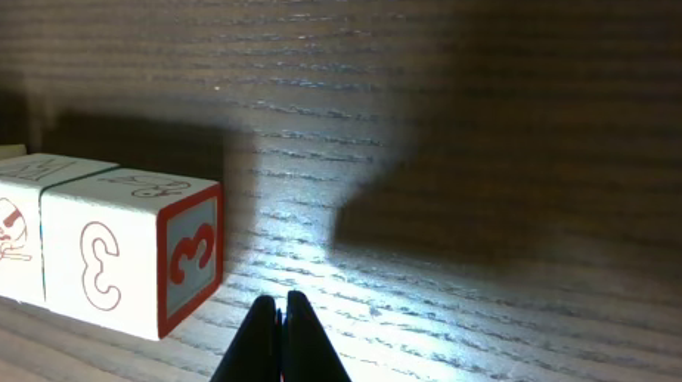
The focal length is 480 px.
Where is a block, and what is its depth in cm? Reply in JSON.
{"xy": [133, 227], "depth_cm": 9.3}
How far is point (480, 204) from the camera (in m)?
0.10
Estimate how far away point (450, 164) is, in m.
0.10
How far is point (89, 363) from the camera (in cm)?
14.9
